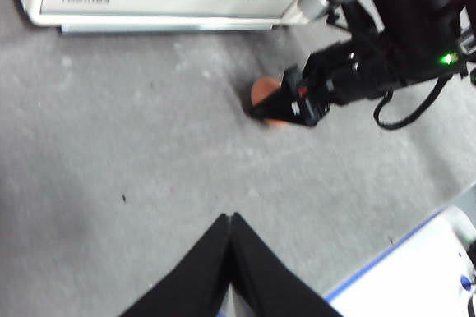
Horizontally, the gripper falls on this side of the egg at pixel column 263, row 87 in the photo: left
In this picture, the oven at pixel column 168, row 10 is positioned, with respect to the egg at pixel column 263, row 87, to the left.
